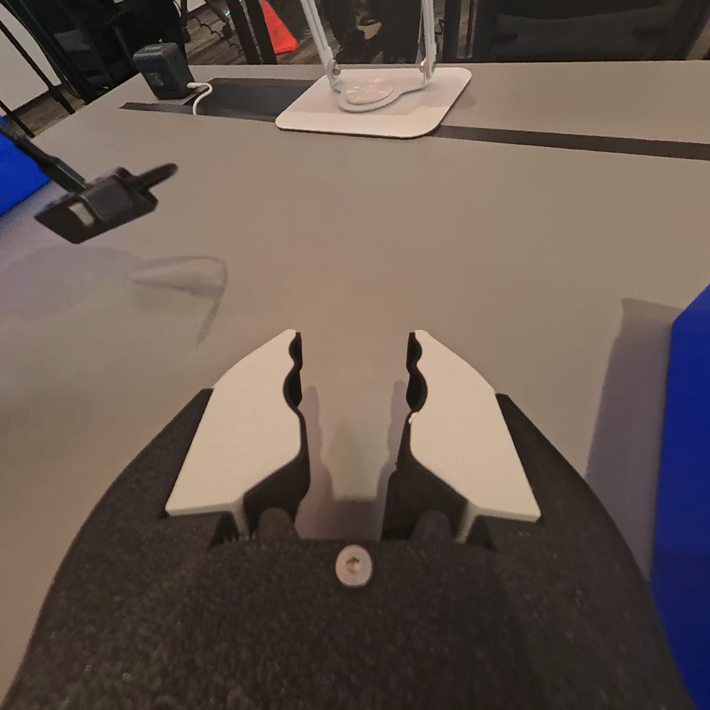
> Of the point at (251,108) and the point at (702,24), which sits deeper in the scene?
The farther one is the point at (702,24).
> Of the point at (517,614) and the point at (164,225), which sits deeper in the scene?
The farther one is the point at (164,225).
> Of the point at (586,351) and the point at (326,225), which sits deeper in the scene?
The farther one is the point at (326,225).
